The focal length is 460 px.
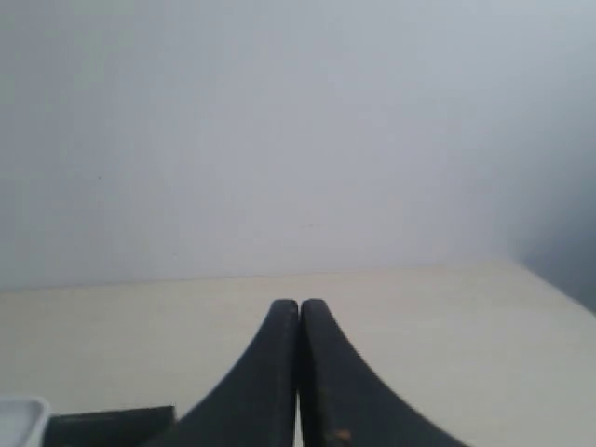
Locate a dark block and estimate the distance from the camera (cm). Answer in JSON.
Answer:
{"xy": [107, 426], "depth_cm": 34.7}

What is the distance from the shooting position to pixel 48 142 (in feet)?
2.139

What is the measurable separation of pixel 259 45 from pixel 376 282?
38.2 centimetres

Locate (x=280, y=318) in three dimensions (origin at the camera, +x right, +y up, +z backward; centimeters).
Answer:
(-0.4, -2.5, -10.3)

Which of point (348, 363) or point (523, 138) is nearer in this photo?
point (348, 363)

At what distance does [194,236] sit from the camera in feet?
2.327

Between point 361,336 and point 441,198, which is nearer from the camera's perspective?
point 361,336

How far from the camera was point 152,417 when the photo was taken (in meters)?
0.349

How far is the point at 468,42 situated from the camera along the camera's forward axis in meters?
0.630

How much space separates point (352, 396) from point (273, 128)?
60.5 centimetres

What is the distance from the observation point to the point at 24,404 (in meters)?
0.459

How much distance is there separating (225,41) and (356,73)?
0.596 ft

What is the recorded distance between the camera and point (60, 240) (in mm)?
698

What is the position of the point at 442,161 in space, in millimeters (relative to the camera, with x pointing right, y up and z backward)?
(218, 65, -688)

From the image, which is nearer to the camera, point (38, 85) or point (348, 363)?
point (348, 363)

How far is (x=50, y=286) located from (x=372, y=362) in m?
0.511

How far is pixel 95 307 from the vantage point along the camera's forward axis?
0.649 meters

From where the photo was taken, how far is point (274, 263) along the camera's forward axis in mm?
730
